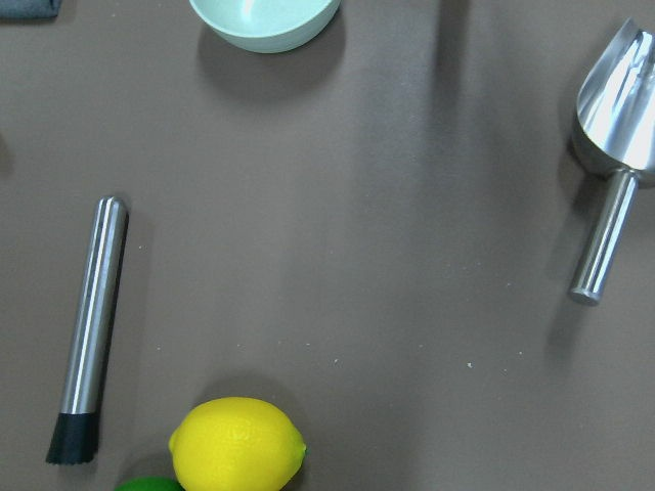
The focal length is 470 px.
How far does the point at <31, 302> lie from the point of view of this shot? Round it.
About 40 cm

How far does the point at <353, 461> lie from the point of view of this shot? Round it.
About 34 cm

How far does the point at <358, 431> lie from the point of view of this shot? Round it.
About 34 cm

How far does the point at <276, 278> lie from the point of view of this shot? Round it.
About 37 cm

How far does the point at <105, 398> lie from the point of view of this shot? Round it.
About 37 cm

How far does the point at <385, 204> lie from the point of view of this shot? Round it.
About 38 cm

